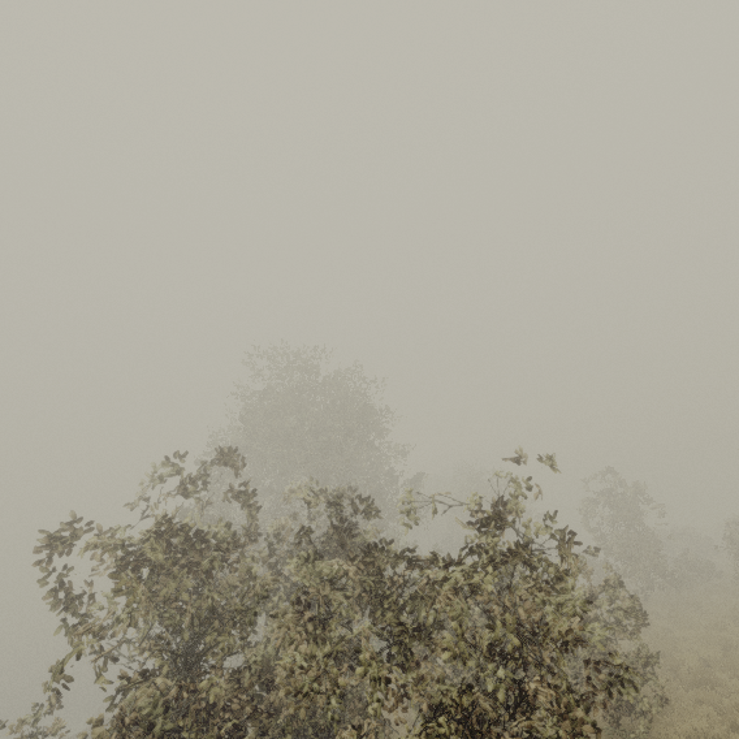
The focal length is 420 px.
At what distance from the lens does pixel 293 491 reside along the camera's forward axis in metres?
11.1

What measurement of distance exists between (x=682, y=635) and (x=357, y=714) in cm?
1435

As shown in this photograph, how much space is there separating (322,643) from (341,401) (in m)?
15.8

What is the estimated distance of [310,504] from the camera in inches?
283

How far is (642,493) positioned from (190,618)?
25.4m

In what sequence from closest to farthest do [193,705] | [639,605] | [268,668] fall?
[193,705] → [268,668] → [639,605]

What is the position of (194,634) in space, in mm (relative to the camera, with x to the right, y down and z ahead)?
(-3191, 4878, 7379)

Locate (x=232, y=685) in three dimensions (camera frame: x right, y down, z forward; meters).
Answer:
(-2.34, 5.41, 6.85)

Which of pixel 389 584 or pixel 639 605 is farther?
pixel 639 605

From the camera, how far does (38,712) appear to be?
7.85m

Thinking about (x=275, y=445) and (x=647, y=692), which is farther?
(x=275, y=445)

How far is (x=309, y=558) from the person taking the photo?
265 inches

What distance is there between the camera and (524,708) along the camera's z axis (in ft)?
18.2

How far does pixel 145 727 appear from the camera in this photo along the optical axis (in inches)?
219

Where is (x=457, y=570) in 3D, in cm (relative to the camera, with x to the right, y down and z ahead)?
(117, 275, 549)

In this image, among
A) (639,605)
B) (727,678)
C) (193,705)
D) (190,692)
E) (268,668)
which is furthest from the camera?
(727,678)

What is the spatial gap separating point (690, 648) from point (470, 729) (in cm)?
1414

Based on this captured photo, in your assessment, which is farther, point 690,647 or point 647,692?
point 690,647

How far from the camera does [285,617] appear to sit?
20.2 ft

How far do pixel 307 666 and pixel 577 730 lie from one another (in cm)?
324

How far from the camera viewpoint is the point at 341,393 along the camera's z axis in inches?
864

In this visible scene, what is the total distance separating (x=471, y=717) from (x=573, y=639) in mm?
1657
